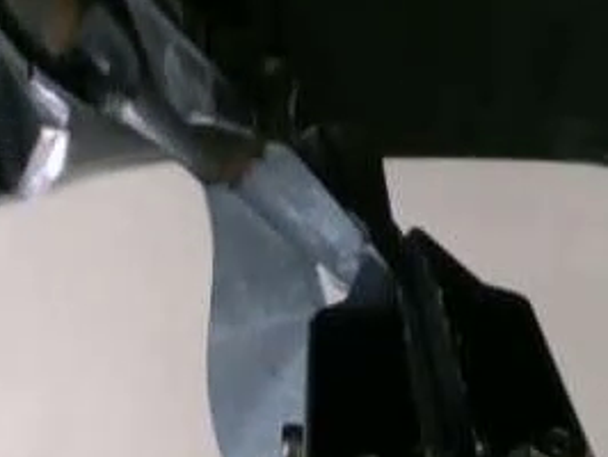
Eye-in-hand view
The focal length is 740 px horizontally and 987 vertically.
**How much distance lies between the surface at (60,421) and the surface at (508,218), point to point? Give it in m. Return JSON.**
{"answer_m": 0.315}

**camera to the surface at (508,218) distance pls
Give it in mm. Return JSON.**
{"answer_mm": 367}

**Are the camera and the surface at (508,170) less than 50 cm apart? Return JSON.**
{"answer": true}

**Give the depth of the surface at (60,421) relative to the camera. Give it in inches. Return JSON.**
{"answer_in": 19.7}

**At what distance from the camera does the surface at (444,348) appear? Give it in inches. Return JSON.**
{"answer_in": 4.4}

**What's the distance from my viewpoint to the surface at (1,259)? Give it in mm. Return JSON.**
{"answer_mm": 395}

